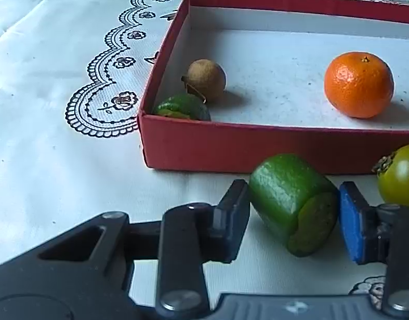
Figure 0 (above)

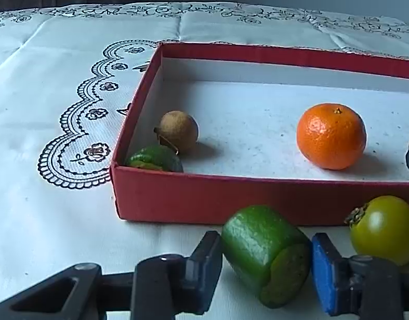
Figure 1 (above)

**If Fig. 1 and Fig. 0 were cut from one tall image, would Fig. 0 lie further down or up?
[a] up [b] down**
[b]

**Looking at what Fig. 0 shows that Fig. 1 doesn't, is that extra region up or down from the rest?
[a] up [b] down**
[b]

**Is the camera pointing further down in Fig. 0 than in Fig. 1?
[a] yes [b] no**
[a]

